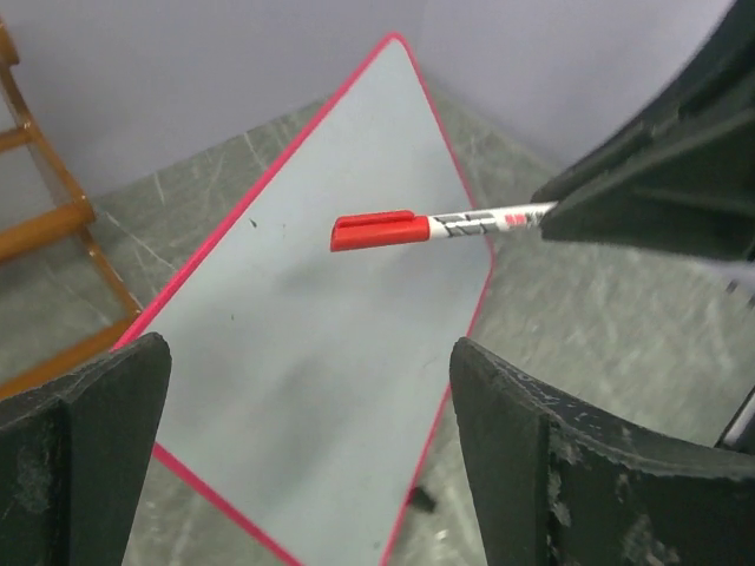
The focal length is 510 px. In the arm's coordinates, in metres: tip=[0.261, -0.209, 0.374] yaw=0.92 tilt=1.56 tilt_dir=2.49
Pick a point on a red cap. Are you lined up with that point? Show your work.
Red cap: at (383, 229)
Going straight down, the gripper lands at: (280, 527)
Offset right in the image ~ 0.030 m
Offset up in the image ~ 0.071 m
Image right, in the arm's axes = (cos(yaw), sin(yaw)) = (cos(0.92), sin(0.92)) = (0.606, 0.796)
Image up, in the arm's axes = (-sin(yaw), cos(yaw)) = (-0.796, 0.606)
Move = offset right * image right + offset up * image up = 0.030 * (0.606, 0.796) + 0.071 * (-0.796, 0.606) = (-0.038, 0.067) m
Goal = tip + move = (0.261, -0.209) + (-0.038, 0.067) = (0.223, -0.142) m
Length of the move = sqrt((-0.038)**2 + 0.067**2) = 0.077 m
Lined up (within 0.02 m)? 0.077 >= 0.02, so no
